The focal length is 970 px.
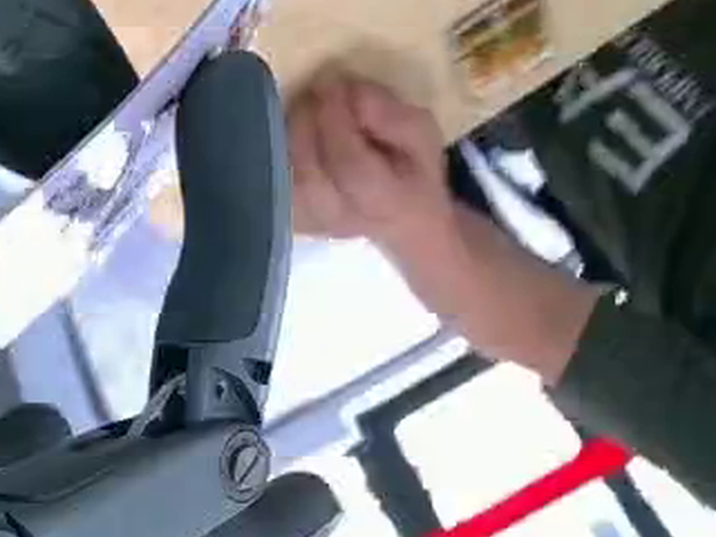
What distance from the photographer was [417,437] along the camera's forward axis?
3.481 m

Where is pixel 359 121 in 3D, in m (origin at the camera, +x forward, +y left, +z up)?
(0.516, 0.002, 0.077)

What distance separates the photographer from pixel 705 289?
86.4 centimetres

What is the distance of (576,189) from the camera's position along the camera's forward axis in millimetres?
982

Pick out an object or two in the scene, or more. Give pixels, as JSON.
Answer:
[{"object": "card", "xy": [50, 231]}]

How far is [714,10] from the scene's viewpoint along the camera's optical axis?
90.1cm

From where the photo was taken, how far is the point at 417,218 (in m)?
0.565

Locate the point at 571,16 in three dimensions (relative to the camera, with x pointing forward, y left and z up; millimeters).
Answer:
(605, -123, 150)

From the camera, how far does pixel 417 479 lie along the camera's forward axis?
11.281 feet

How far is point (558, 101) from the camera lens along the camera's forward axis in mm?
963

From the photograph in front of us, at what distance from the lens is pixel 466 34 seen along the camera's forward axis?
55.5cm
